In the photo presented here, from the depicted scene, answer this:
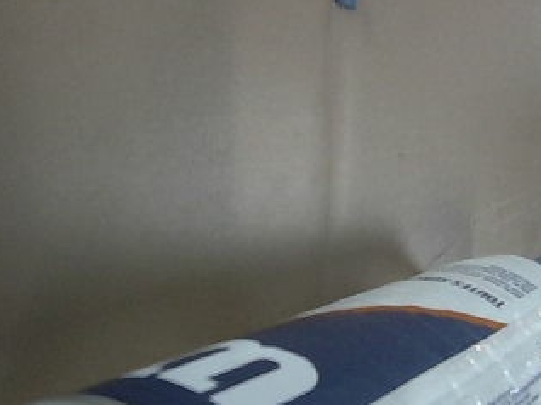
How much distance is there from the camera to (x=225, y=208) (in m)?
0.222

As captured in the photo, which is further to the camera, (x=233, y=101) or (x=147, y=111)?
(x=233, y=101)

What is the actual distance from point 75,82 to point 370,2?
0.118m

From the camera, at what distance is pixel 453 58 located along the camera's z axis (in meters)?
0.309

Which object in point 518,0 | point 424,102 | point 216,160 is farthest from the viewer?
point 518,0

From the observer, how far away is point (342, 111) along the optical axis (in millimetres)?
259

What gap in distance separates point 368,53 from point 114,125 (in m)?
0.107

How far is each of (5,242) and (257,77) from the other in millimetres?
87

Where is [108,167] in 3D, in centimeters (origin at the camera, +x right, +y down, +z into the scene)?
(-3.8, -0.8, 18.9)

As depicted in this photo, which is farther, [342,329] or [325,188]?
[325,188]

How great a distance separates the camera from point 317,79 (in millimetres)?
245

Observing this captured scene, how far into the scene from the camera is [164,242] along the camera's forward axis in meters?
0.206

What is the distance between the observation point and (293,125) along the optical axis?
24.0 cm

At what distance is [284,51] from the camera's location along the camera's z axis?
0.232m

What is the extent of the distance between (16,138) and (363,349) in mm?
88

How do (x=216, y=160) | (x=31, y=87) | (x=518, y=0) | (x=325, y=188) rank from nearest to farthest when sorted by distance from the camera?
(x=31, y=87), (x=216, y=160), (x=325, y=188), (x=518, y=0)

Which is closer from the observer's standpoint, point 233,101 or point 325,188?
point 233,101

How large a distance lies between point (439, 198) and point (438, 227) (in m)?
0.012

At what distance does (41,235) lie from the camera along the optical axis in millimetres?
177

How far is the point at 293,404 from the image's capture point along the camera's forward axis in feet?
0.490

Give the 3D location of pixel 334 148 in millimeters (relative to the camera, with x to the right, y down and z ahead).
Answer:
(21, -17, 258)

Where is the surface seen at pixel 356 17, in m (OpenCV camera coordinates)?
(0.028, -0.059, 0.256)

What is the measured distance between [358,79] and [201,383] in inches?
5.62
